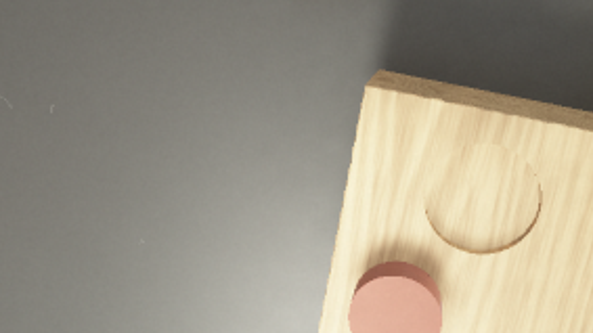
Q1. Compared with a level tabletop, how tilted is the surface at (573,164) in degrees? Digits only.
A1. 0

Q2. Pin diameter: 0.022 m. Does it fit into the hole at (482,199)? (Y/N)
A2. Y

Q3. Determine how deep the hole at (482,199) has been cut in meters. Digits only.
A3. 0.004

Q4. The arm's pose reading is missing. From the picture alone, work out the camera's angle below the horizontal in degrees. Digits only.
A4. 71

